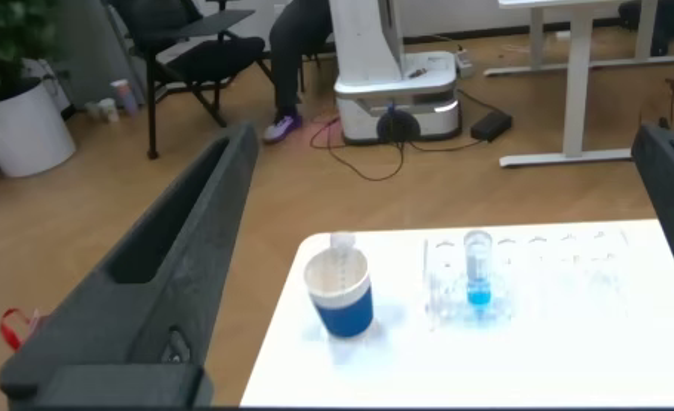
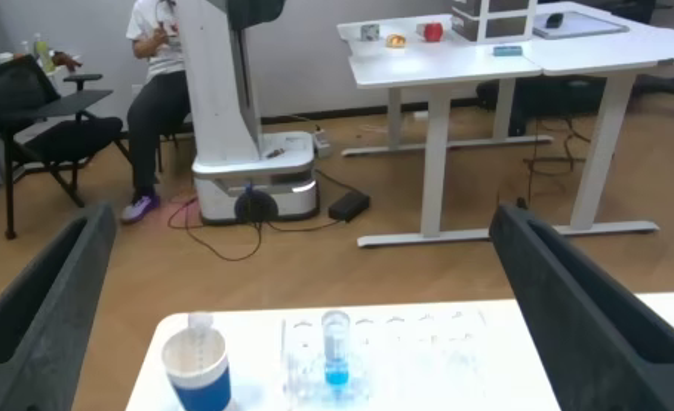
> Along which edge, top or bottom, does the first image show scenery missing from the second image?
bottom
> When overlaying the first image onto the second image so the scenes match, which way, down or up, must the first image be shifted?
down
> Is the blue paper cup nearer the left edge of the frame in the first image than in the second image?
no
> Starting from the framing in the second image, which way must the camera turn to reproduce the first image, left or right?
left
